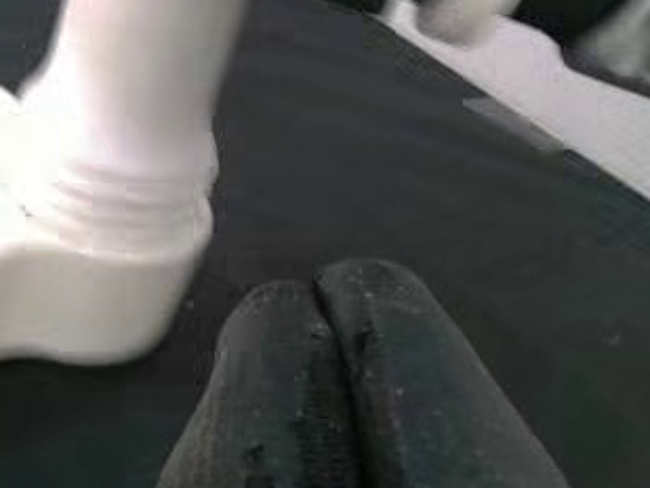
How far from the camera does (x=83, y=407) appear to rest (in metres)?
0.25

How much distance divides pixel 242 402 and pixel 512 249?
0.39 m

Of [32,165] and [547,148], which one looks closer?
[32,165]

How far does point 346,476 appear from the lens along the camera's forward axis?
0.07 meters

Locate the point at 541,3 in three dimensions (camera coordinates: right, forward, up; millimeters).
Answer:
(43, 171, 48)

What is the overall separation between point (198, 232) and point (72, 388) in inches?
2.36

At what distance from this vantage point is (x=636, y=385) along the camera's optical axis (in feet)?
1.27

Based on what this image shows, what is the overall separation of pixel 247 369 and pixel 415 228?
35.4cm

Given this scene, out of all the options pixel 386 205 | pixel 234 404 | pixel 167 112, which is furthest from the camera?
pixel 386 205

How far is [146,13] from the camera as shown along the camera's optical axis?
0.20m

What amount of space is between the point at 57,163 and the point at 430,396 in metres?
0.18

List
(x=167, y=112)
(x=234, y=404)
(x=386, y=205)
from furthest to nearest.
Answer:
(x=386, y=205) → (x=167, y=112) → (x=234, y=404)

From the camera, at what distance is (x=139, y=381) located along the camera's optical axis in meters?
0.27

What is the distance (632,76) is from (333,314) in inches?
4.77

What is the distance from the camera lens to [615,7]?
16.9cm

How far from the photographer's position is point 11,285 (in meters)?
0.23

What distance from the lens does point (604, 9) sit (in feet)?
0.56

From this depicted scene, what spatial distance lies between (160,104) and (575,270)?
29.5 centimetres

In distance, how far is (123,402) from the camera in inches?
10.10

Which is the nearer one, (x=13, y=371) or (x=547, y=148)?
(x=13, y=371)

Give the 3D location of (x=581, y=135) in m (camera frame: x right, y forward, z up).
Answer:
(0.166, 0.569, 0.071)

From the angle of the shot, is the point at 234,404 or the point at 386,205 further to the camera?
the point at 386,205

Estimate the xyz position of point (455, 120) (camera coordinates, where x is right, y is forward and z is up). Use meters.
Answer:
(0.083, 0.556, 0.079)
